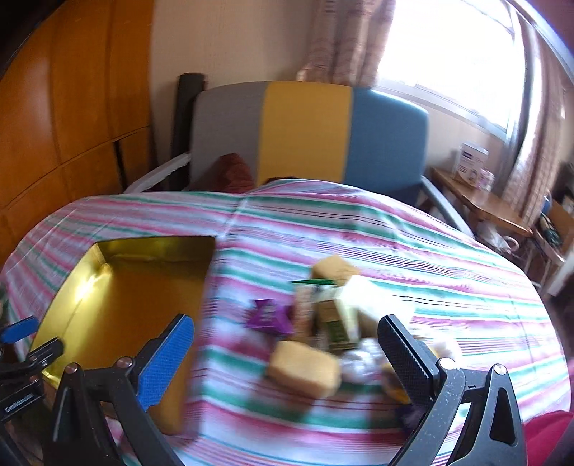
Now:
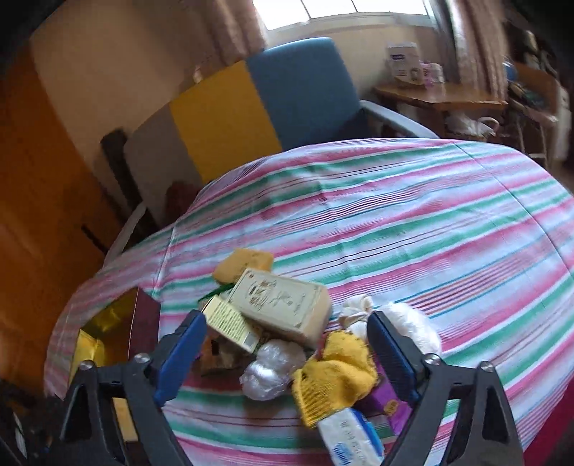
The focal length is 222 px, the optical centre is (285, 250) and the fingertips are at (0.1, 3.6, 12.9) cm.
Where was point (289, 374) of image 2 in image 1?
[381, 365]
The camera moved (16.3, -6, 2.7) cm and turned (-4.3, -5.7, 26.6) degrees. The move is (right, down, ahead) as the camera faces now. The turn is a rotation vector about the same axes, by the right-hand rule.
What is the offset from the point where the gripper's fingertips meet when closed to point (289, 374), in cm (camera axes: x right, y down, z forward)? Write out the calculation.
Match in image 1: (381, 365)
Lens distortion: too large to triangulate
Depth by eye ≈ 17.1 cm
Right of the camera ≈ 0.4 cm
Down from the camera ≈ 10.7 cm
Offset = (right, down, depth) - fingertips = (0.4, 10.7, 17.1) - (0.1, 3.6, 12.9) = (0.3, 7.1, 4.2) cm
If I closed now, would that point be between the fingertips? no
